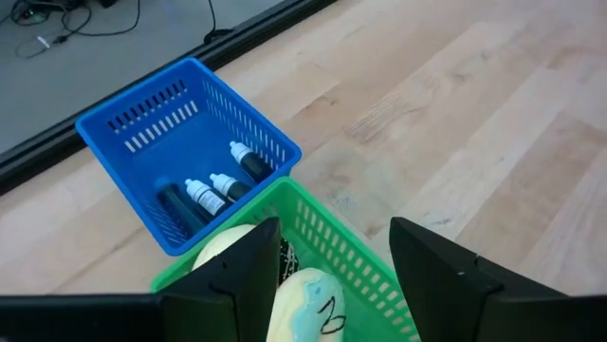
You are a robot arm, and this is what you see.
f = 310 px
Query: Left or right of the claw is the green basket at [353, 257]?
[1] right
[2] left
Result: [1]
Query: What is the forward (approach-axis) distance from the jaw tips to the green basket at [353, 257]?
[1] 301 millimetres
[2] 36 millimetres
[3] 73 millimetres
[4] 149 millimetres
Result: [3]
Query: Would you say the end effector should go up or down, in its camera view, to point directly at the green basket at [353, 257]?
[1] up
[2] down
Result: [2]
